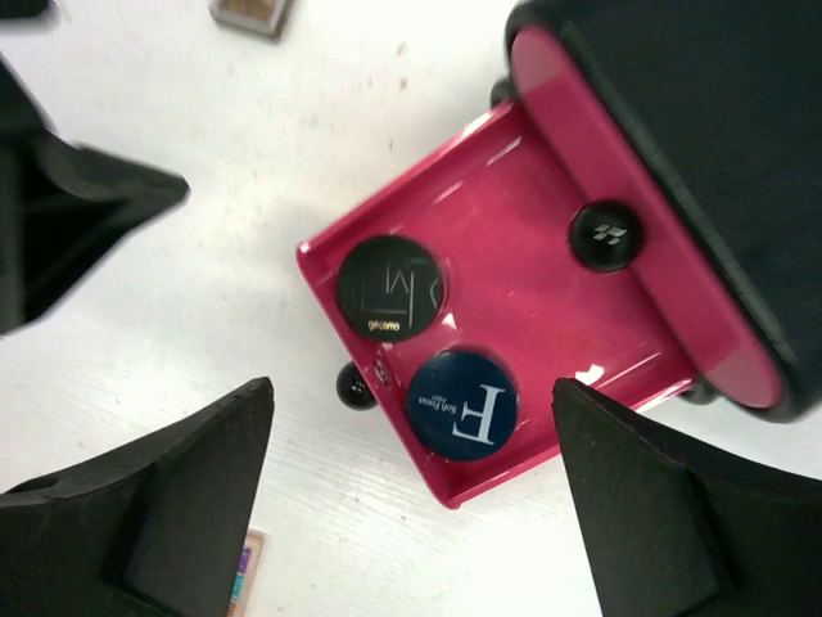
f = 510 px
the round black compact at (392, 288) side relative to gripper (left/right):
left
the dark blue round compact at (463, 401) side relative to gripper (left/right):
right
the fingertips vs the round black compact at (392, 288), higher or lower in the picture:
lower
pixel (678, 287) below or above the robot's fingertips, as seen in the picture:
above
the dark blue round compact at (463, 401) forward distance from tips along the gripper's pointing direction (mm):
68
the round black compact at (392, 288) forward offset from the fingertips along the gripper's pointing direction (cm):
11.7
